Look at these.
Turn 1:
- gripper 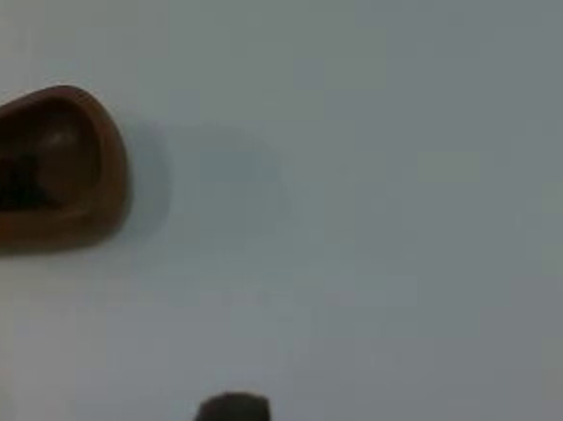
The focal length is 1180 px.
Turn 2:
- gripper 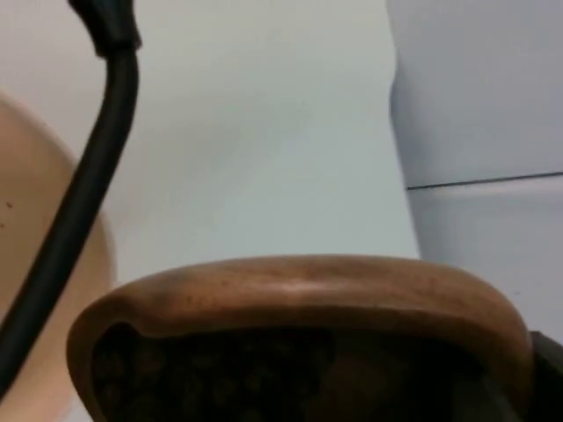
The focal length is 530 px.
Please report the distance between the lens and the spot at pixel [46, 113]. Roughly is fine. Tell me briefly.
Roughly 33cm from the viewpoint.

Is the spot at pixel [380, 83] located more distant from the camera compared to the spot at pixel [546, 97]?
Yes.

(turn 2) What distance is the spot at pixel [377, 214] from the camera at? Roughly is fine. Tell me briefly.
The depth is 52cm.

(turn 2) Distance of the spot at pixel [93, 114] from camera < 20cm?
No.

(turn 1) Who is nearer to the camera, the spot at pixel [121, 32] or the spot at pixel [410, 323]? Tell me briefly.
The spot at pixel [410, 323] is closer to the camera.

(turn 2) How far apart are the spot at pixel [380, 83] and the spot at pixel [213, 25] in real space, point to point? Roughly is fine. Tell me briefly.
About 19cm, straight-line.

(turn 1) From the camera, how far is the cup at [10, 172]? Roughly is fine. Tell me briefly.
50cm, roughly.

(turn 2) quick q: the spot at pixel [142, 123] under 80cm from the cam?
Yes.

